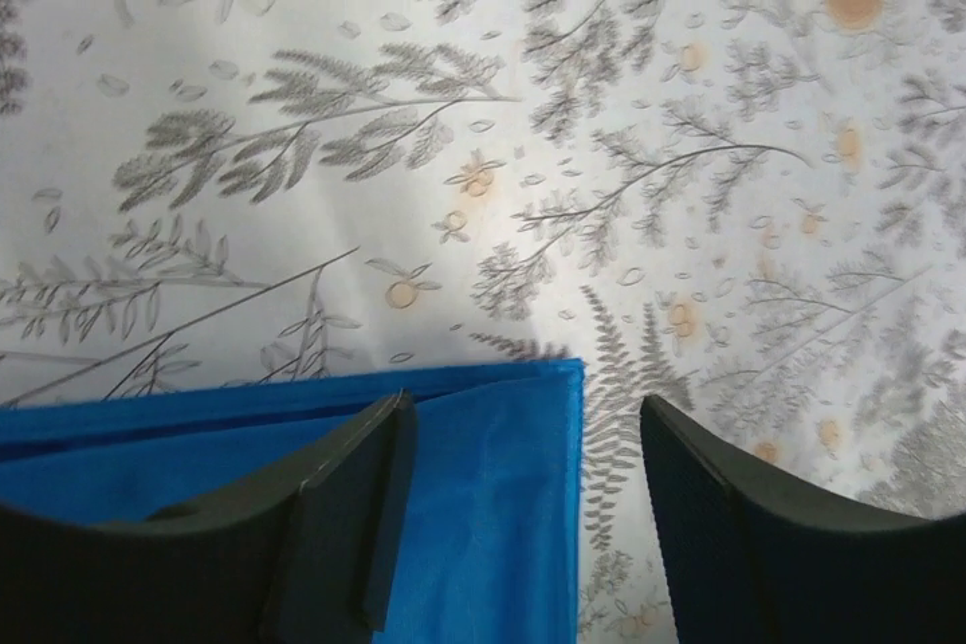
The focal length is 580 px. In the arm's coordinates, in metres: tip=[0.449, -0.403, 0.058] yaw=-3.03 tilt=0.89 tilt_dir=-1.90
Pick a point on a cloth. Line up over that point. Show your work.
Cloth: at (97, 462)
Going straight down, the gripper lands at: (468, 376)
Error right in the picture ≈ -0.098 m
Error up in the picture ≈ -0.015 m
Picture right, in the arm's axes = (cos(yaw), sin(yaw)) = (cos(-3.03), sin(-3.03)) = (-0.994, -0.111)
Picture up, in the arm's axes = (-sin(yaw), cos(yaw)) = (0.111, -0.994)
Move = error right · picture right + error up · picture up = -0.098 · (-0.994, -0.111) + (-0.015) · (0.111, -0.994) = (0.096, 0.026) m
New position = tip + move = (0.449, -0.403) + (0.096, 0.026) = (0.545, -0.377) m
Distance to move = √(0.096² + 0.026²) = 0.099 m
Lined up before moving (within 0.02 m)? 0.099 ≥ 0.02, so no
